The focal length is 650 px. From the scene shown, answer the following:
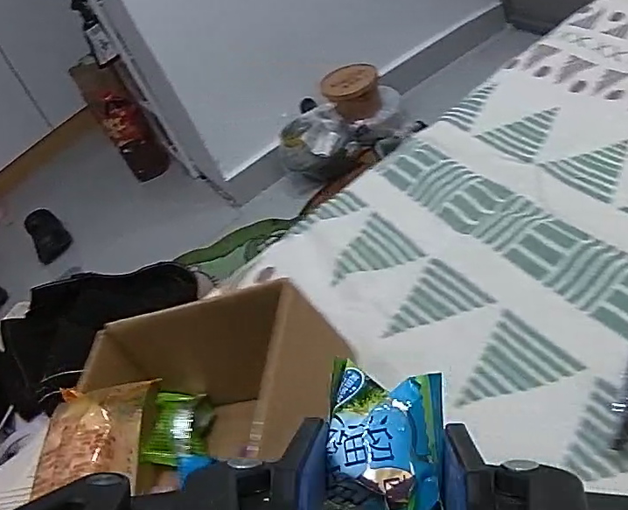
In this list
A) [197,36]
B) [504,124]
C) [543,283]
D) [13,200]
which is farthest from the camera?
[13,200]

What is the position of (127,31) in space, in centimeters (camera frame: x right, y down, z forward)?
(-42.4, -49.7, 136.2)

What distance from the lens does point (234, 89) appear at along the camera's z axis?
4.794 feet

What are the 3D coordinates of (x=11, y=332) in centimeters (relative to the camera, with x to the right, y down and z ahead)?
(-58.8, 14.4, 116.5)

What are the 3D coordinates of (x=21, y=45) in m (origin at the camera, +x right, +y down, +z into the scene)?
(-1.137, -0.799, 2.245)

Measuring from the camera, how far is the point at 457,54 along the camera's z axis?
1685 millimetres

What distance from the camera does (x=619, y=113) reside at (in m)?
0.490

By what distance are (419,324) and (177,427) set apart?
174 millimetres

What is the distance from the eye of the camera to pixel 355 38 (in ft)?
5.061

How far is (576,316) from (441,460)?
288mm

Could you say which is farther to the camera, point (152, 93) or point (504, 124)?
point (152, 93)

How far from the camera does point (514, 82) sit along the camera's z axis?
583 mm

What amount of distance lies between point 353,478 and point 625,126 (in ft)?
1.500

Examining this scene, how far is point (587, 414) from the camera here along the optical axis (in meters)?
0.323

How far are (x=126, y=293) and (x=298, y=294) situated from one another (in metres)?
0.874

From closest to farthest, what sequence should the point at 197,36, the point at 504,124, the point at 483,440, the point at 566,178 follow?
1. the point at 483,440
2. the point at 566,178
3. the point at 504,124
4. the point at 197,36

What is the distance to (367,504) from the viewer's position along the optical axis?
0.123 metres

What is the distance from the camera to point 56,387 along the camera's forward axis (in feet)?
3.235

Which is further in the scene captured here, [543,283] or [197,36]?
[197,36]

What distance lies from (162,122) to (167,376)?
4.375 feet

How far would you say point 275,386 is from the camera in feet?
1.025

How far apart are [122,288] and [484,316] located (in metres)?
0.896

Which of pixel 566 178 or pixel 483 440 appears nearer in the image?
pixel 483 440
